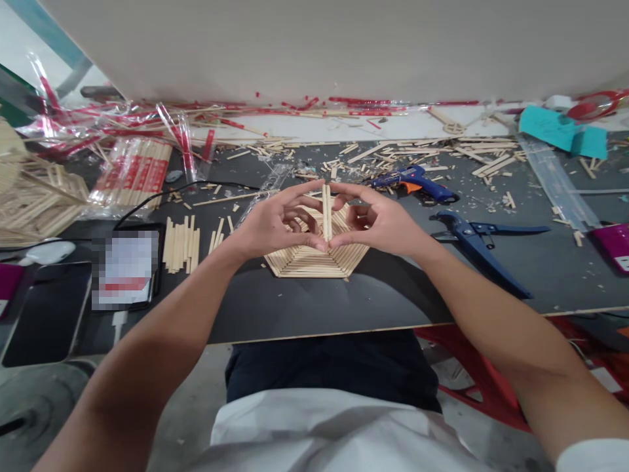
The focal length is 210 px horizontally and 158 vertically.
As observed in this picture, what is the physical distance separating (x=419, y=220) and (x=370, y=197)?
0.542 ft

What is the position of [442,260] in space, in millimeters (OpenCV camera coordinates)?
(147, 37, 242)

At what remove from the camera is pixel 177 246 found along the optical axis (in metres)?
0.311

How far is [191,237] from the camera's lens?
325 mm

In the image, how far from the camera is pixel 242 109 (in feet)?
1.488

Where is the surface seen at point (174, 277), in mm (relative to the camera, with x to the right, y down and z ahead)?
(-204, 80, 297)

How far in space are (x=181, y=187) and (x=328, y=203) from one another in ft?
0.932

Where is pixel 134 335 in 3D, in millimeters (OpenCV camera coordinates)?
(-183, 134, 206)

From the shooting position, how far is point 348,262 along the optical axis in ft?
1.004

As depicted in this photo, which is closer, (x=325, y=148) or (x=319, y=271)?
(x=319, y=271)

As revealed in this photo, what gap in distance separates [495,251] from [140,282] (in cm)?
51.4

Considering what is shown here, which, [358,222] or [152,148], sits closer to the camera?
[358,222]

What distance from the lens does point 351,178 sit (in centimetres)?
39.3

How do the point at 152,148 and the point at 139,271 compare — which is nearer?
the point at 139,271

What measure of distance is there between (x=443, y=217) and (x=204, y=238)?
1.282 ft

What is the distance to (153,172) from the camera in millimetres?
363

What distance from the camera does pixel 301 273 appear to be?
29.9cm

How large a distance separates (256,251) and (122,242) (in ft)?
0.779

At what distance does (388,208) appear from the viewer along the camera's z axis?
23.5 centimetres

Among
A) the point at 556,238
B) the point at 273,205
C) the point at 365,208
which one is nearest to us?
the point at 273,205

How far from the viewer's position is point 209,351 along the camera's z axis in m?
0.838

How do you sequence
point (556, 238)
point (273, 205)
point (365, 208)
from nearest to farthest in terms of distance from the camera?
point (273, 205) → point (365, 208) → point (556, 238)

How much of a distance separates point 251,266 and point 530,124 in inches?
26.50
